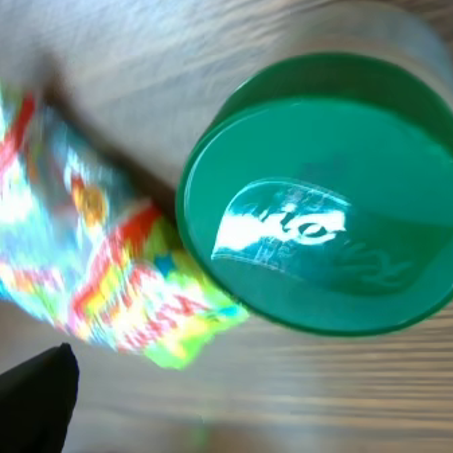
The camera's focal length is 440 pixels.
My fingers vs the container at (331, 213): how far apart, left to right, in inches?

Right: 0.4 inches.

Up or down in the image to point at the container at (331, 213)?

Up.

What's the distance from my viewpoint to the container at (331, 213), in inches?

Around 3.5 inches.

